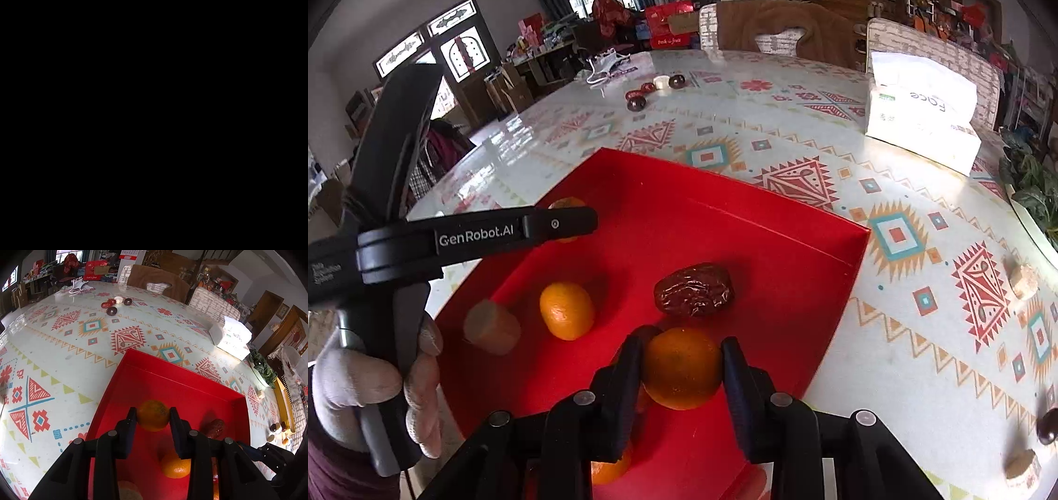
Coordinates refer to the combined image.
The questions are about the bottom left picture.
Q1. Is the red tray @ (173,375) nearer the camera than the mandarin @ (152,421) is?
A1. no

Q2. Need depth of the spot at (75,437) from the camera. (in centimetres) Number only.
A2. 10.6

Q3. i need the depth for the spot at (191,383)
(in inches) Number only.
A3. 7.3

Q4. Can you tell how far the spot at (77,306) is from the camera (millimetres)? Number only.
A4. 252

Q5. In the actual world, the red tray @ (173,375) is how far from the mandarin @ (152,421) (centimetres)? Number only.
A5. 9.5

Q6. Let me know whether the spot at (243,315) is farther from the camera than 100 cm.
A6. yes

